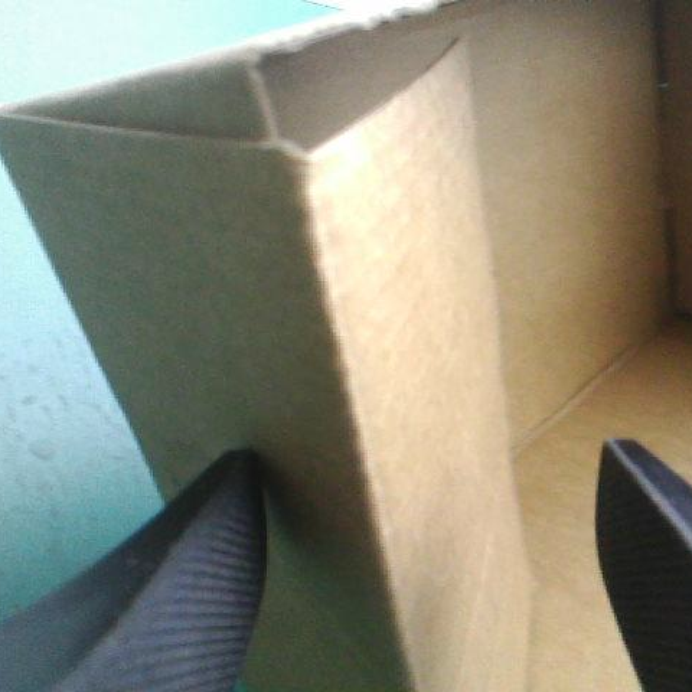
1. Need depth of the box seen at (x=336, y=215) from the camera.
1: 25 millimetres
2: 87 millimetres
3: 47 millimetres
2
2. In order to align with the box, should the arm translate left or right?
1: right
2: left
2
